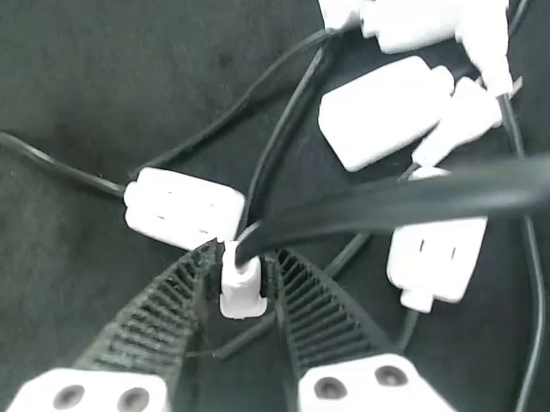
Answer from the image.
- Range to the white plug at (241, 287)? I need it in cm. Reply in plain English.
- The white plug at (241, 287) lies at roughly 11.9 cm from the camera.
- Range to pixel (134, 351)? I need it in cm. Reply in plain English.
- Pixel (134, 351) lies at roughly 8.5 cm from the camera.
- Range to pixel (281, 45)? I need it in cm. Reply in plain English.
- Pixel (281, 45) lies at roughly 19.3 cm from the camera.
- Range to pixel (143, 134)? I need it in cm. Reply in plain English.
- Pixel (143, 134) lies at roughly 20.0 cm from the camera.
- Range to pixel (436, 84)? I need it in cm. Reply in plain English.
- Pixel (436, 84) lies at roughly 16.5 cm from the camera.
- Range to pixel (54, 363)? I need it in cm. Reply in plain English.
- Pixel (54, 363) lies at roughly 19.2 cm from the camera.
